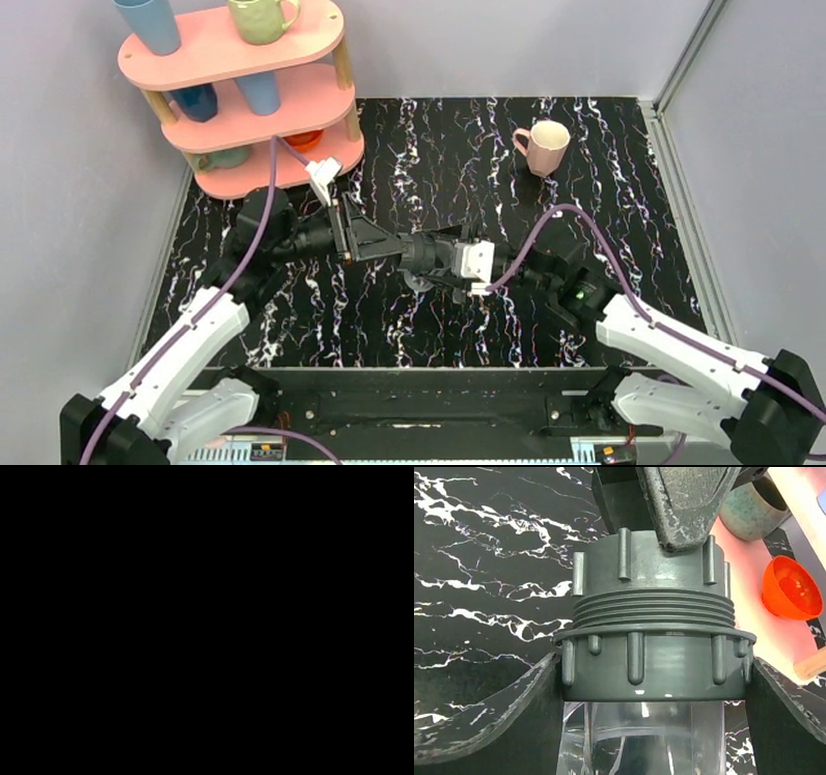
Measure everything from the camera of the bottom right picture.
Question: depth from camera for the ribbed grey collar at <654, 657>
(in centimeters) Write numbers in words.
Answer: Eleven centimetres.

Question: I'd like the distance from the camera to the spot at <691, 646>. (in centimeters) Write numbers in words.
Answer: Eleven centimetres.

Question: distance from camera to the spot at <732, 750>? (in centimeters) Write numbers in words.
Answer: Forty-nine centimetres.

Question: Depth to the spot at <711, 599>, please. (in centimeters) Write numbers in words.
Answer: Twelve centimetres.

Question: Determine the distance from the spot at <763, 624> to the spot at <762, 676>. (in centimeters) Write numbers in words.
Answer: Fifty-one centimetres.

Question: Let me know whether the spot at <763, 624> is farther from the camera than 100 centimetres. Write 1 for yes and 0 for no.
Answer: 0

